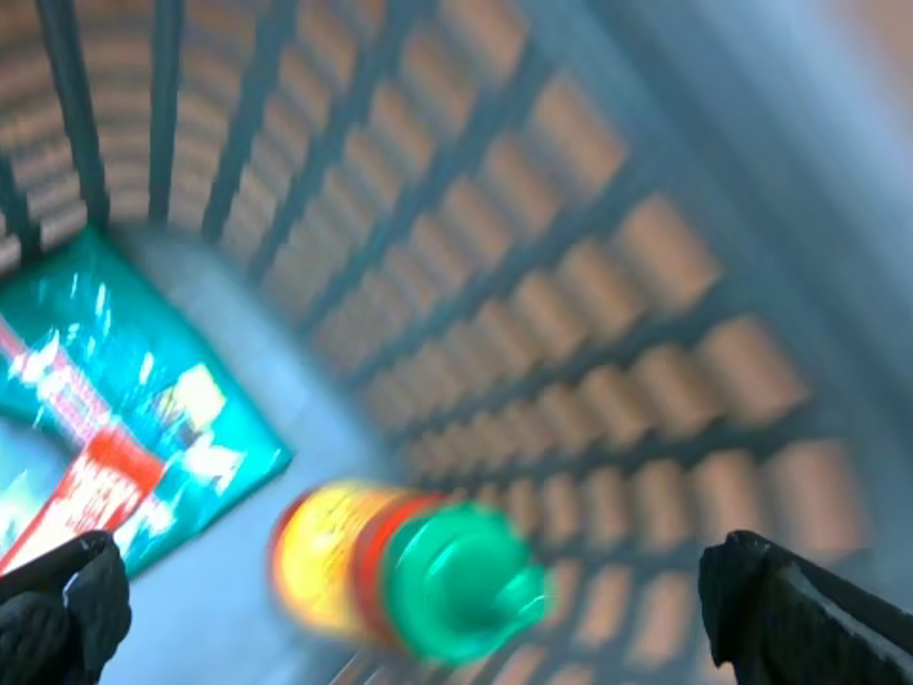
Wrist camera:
For the hand to aim right at the bottle, up or down according to its camera?

down

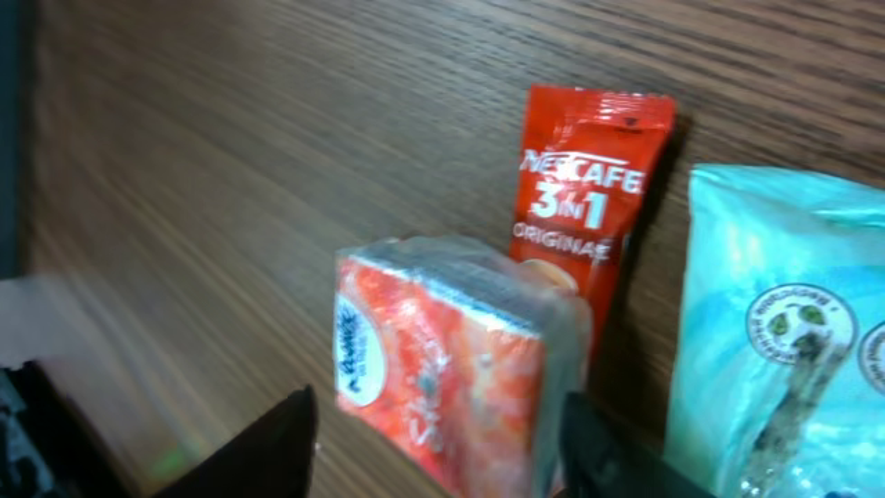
For the hand to aim right at the packet located at (x=598, y=130), up or down according to its camera?

up

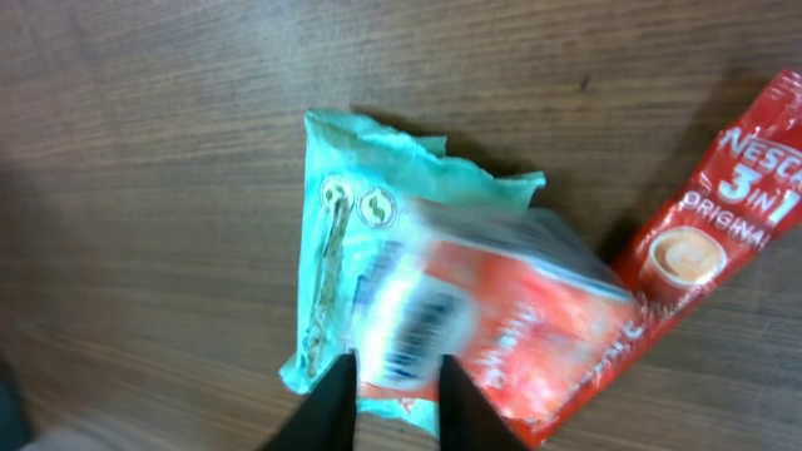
For the hand to aim right at the packet located at (x=733, y=208), up or down according to its camera?

up

